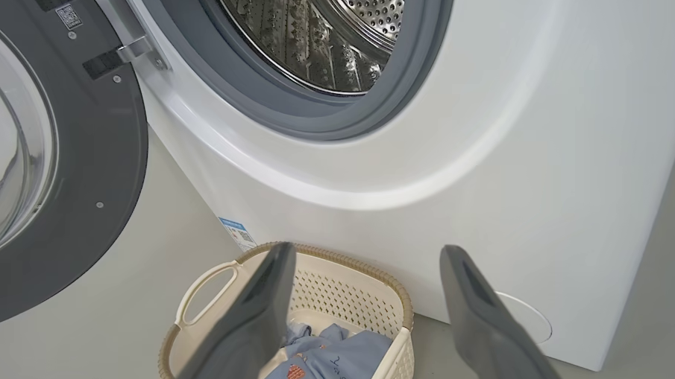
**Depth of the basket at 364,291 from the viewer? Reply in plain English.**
The depth is 17.9 inches.

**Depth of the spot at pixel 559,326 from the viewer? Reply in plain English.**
The depth is 13.3 inches.

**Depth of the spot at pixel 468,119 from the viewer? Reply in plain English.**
The depth is 10.5 inches.

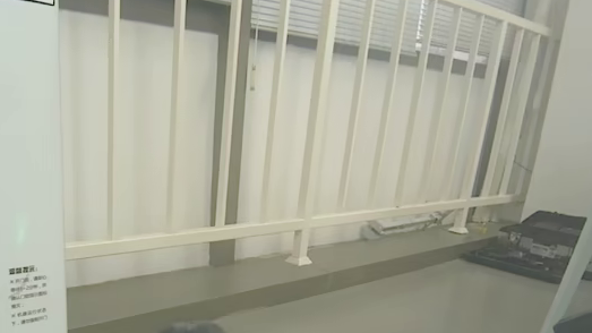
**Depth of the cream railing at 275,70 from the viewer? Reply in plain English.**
The depth is 58.3 inches.

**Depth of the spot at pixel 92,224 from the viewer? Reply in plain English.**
The depth is 51.3 inches.

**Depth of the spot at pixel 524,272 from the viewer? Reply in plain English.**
The depth is 83.5 inches.

